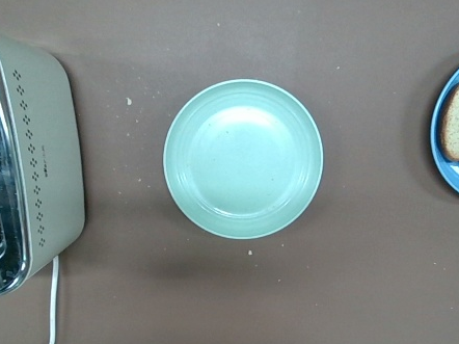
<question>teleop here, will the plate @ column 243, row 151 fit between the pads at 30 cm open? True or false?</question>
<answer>true</answer>
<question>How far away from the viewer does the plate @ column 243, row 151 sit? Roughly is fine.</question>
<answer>It's roughly 20 in from the lens.</answer>
